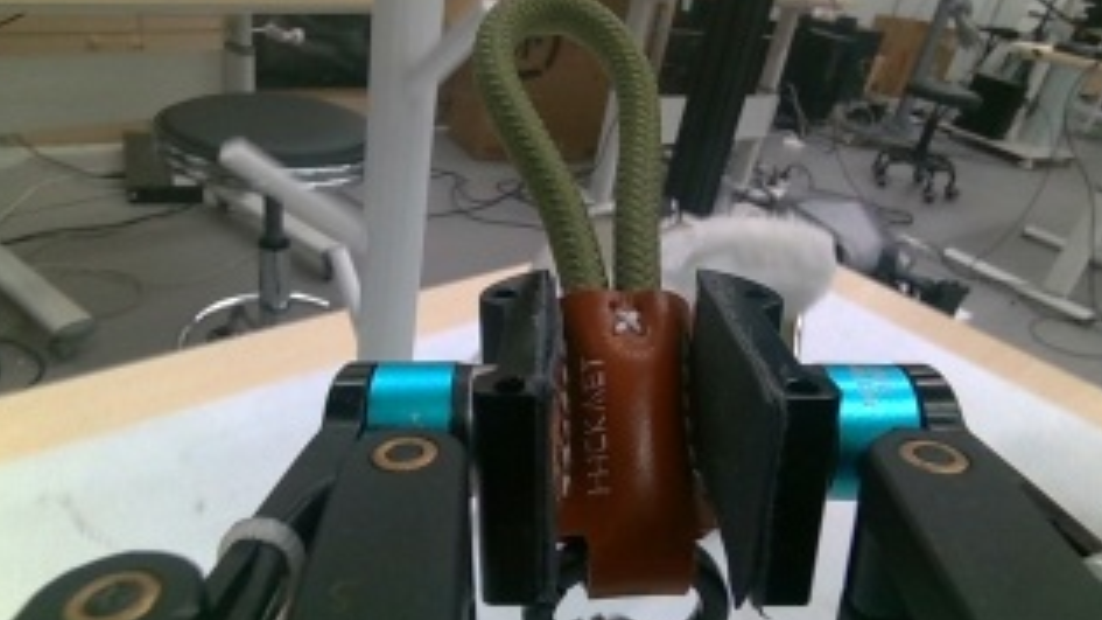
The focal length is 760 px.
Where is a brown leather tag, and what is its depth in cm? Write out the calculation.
Position in the image: (624, 481)
Opposite edges: (629, 295), (629, 593)
Apparent size = 593 - 295 = 298 px
Actual size ≈ 3.9 cm
Distance from the camera = focal length * actual size / apparent size = 760 * 3.9 / 298 = 9.9 cm
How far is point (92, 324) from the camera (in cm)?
140.1
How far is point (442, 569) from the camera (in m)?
0.059
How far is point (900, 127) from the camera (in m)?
3.843
